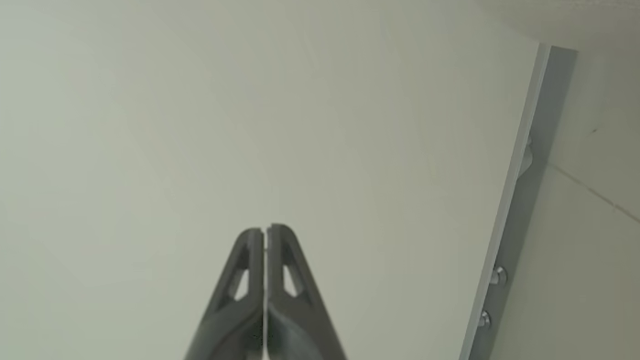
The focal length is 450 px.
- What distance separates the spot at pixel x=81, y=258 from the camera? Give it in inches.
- Looks like 28 in.
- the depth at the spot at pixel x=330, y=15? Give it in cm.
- Somewhere near 64 cm.
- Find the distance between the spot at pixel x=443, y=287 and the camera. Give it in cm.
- I'd estimate 87 cm.
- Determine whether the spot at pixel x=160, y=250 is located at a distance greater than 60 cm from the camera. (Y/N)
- Y.
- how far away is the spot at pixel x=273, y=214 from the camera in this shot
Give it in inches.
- 29 in from the camera.
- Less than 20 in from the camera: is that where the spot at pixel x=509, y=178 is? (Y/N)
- N.
